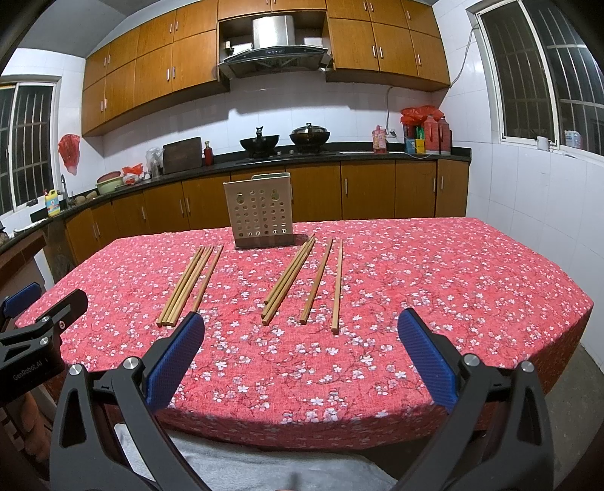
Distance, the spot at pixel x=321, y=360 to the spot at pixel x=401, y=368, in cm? 8.2 centimetres
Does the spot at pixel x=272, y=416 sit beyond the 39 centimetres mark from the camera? no
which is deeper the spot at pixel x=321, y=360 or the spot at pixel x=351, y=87 the spot at pixel x=351, y=87
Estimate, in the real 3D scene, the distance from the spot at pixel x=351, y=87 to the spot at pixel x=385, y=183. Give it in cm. 104.4 centimetres
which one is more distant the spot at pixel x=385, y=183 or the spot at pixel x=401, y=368 the spot at pixel x=385, y=183
